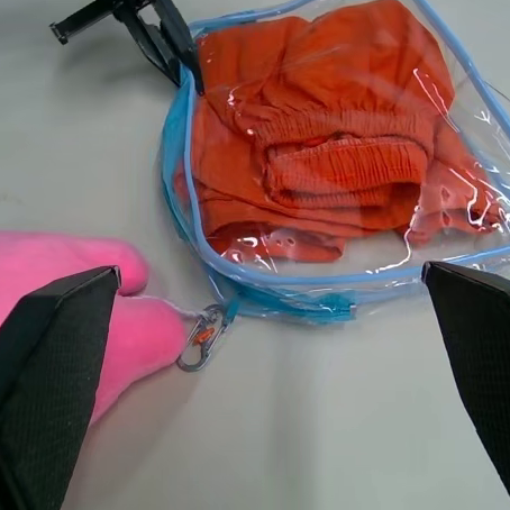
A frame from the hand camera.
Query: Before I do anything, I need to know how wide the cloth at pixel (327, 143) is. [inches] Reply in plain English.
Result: Best guess: 6.5 in.
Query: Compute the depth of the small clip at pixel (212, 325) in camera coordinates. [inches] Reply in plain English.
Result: Roughly 8.8 in.
